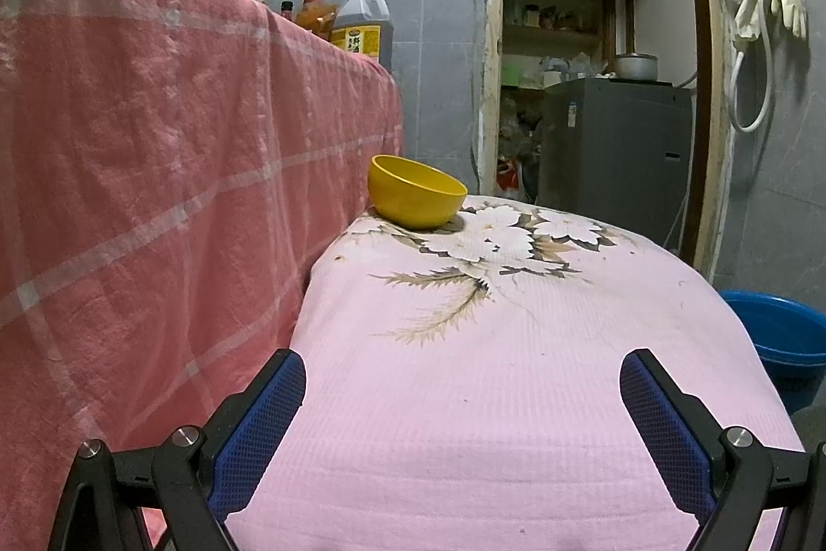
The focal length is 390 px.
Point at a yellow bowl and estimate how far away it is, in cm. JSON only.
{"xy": [419, 197], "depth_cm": 47.6}
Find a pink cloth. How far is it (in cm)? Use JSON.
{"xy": [157, 151], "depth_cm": 14.7}
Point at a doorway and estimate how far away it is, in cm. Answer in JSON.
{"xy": [546, 30], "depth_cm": 202.2}
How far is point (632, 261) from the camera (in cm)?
47.6
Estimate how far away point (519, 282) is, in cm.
36.5
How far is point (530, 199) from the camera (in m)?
2.00
